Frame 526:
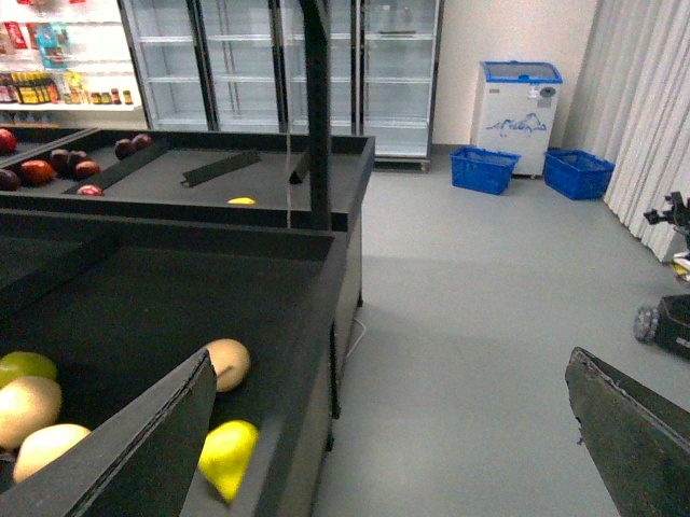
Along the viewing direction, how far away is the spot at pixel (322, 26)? 34.2 in from the camera.
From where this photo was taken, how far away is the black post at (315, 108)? 36.8 in or so.
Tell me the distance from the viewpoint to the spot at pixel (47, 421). Estimated at 21.7 in.
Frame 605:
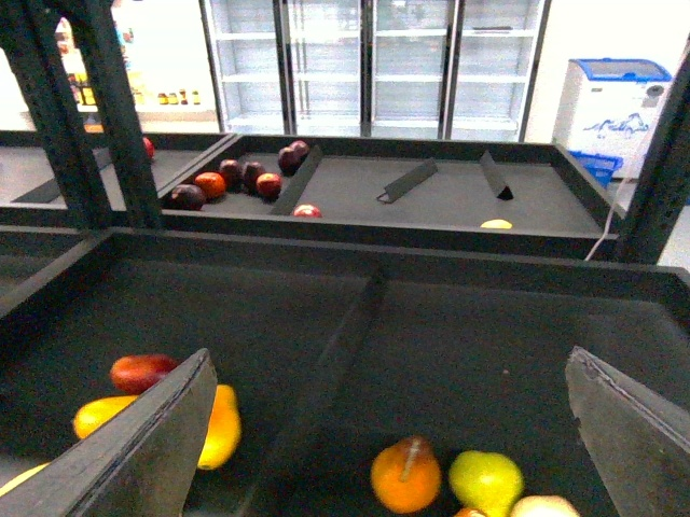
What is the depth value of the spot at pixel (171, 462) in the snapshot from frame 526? It's roughly 3.2 in from the lens.
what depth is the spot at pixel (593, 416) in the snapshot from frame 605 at Its depth is about 3.5 in.
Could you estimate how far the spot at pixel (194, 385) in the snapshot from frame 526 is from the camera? About 3.5 in.
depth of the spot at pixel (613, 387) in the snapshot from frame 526 Around 3.3 in.
